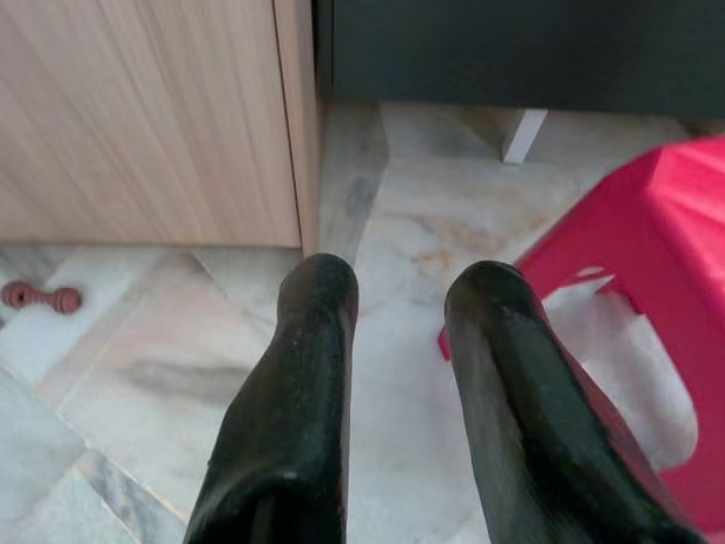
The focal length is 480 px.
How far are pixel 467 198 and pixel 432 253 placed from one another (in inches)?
5.54

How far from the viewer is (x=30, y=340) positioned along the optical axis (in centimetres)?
70.6

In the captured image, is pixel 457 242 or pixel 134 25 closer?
pixel 134 25

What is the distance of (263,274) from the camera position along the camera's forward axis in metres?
0.782

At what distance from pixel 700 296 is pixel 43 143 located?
60.7 cm

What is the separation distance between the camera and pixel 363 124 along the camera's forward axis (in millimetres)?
951

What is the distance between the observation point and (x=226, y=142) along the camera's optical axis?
0.502m

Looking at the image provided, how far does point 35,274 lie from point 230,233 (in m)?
0.345

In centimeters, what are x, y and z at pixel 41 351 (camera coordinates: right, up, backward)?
(-46.5, -11.5, -70.0)

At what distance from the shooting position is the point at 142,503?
61.9 cm

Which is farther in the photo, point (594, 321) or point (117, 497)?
point (594, 321)

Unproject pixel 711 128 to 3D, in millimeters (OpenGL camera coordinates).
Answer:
(692, 285, -936)

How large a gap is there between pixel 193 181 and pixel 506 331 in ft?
1.786

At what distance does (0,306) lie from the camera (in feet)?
2.383

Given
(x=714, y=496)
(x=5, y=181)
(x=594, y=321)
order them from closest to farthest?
(x=714, y=496) → (x=5, y=181) → (x=594, y=321)

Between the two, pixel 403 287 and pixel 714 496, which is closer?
pixel 714 496

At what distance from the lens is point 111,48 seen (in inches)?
15.77

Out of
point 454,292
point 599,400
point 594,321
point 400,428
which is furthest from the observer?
point 594,321

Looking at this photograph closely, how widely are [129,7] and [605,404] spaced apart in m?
0.432

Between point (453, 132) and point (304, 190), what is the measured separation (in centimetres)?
49.4

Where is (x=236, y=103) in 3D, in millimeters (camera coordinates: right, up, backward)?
(-119, 159, -454)

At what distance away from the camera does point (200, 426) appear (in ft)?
2.191

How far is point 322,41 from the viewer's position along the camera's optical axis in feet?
1.918
